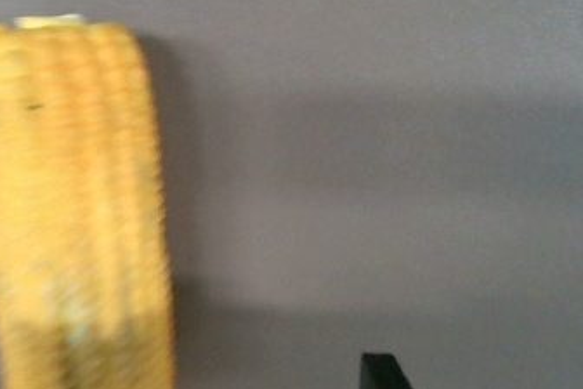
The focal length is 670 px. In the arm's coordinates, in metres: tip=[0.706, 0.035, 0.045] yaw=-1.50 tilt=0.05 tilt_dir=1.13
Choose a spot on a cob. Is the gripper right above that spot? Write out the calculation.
Cob: at (73, 304)
Where the gripper would land: (170, 358)
Offset right in the picture ≈ -0.021 m
Offset up in the picture ≈ 0.020 m
Picture right, in the arm's axes = (cos(yaw), sin(yaw)) = (cos(-1.50), sin(-1.50)) = (0.071, -0.997)
Picture up, in the arm's axes = (-sin(yaw), cos(yaw)) = (0.997, 0.071)
Move = offset right · picture right + offset up · picture up = -0.021 · (0.071, -0.997) + 0.020 · (0.997, 0.071) = (0.018, 0.022) m
Goal = tip + move = (0.706, 0.035) + (0.018, 0.022) = (0.724, 0.057) m
Length of the move = √(0.018² + 0.022²) = 0.028 m
Lined up (within 0.02 m)? 0.028 ≥ 0.02, so no
